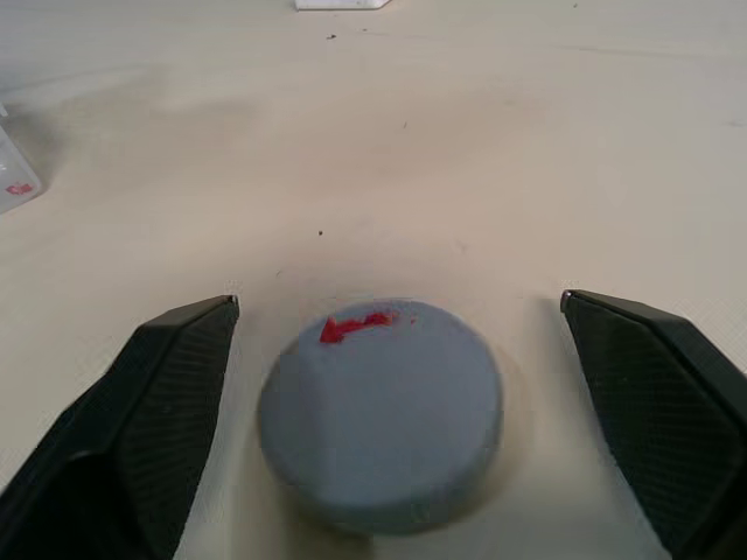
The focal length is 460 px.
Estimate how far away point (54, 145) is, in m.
0.214
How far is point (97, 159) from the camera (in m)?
0.199
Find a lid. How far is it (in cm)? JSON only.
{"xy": [381, 412], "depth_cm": 7.7}
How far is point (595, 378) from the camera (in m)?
0.083
